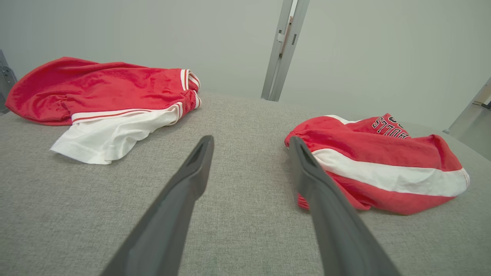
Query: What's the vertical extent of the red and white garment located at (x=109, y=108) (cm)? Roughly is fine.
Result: 4
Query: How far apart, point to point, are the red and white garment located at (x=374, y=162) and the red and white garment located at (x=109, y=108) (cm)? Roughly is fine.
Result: 38
